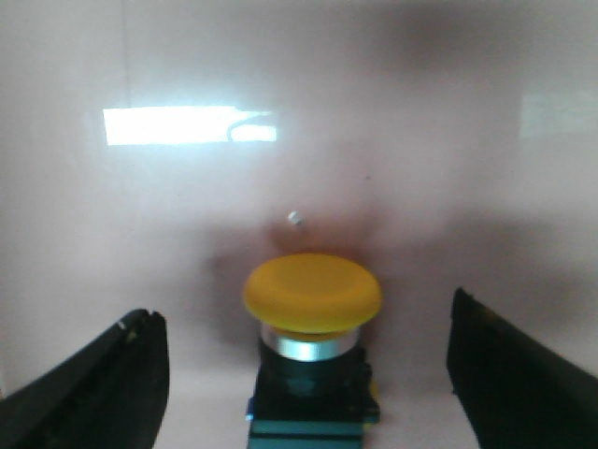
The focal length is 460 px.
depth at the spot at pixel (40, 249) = 6.0 inches
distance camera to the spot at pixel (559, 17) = 5.3 inches
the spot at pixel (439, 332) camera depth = 6.2 inches
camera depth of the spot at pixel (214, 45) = 5.4 inches
